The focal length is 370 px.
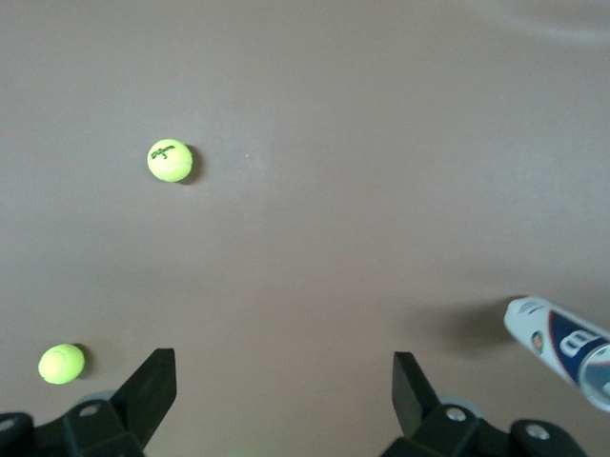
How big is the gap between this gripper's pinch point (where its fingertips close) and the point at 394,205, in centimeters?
47.8

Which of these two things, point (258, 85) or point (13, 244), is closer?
point (258, 85)

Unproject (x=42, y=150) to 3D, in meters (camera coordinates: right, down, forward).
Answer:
(-0.487, -0.150, 0.671)

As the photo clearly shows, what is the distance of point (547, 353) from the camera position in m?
0.454

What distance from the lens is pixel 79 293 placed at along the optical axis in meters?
0.687

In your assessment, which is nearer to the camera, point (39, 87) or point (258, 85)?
point (258, 85)

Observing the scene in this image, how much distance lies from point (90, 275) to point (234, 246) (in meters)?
0.286

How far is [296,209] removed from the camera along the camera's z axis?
625mm

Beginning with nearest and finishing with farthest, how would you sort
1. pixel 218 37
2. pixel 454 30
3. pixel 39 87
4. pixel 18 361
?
pixel 454 30, pixel 218 37, pixel 39 87, pixel 18 361

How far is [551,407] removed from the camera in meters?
0.601

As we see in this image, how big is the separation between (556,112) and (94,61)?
77.1 cm

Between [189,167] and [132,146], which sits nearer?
[189,167]

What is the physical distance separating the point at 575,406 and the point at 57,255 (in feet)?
3.079

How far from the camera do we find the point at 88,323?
0.690 meters

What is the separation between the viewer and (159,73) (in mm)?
633

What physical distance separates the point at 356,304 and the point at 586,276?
364 millimetres

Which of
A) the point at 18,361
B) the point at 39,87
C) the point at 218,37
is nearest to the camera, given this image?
the point at 218,37

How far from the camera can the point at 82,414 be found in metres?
0.102

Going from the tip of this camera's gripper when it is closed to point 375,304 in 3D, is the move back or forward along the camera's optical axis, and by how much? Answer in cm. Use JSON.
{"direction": "forward", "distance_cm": 45.7}

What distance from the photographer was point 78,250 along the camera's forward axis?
0.680m

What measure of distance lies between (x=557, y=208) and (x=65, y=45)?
0.875 m

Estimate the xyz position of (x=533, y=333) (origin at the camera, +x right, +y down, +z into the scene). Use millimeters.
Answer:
(304, 136, 494)

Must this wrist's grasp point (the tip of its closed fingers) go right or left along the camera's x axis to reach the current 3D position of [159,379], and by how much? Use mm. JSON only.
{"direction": "left", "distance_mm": 45}

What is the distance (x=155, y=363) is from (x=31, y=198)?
0.723 m

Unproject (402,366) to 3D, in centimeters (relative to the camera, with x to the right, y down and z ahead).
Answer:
(3.6, 5.1, 14.0)

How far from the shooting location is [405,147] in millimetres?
595

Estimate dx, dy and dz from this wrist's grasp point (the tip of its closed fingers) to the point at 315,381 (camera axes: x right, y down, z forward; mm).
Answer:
(23, 198, 480)
